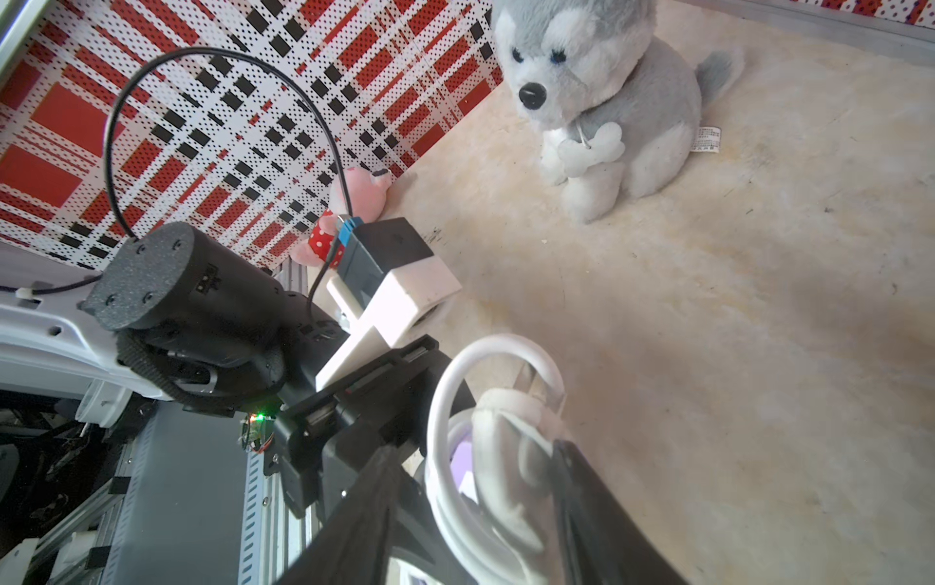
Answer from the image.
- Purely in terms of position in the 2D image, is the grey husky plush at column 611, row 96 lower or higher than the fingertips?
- higher
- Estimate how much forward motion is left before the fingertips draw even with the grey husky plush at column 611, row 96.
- 23 cm
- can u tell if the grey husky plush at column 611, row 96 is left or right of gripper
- right
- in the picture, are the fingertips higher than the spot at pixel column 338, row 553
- yes
